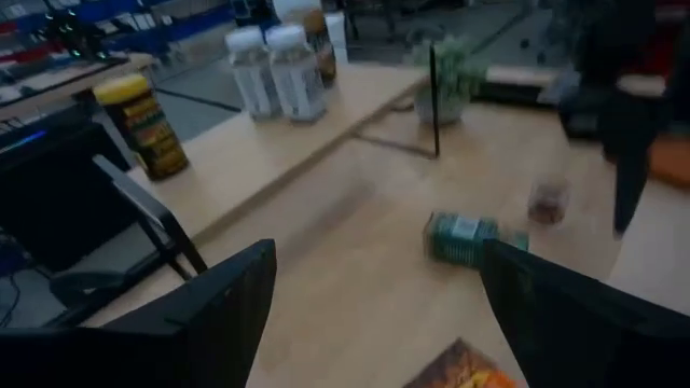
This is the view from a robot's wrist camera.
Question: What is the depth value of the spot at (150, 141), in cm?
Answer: Somewhere near 34.9 cm.

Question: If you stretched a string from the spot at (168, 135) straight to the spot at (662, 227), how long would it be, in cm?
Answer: Straight line: 55.4 cm.

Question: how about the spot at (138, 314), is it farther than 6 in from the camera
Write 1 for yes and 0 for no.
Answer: 0

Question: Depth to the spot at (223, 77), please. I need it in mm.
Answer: Roughly 3675 mm from the viewpoint.

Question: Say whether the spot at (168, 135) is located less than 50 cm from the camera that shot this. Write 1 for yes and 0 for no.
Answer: 1

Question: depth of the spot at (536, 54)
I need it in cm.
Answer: Looks like 278.0 cm.

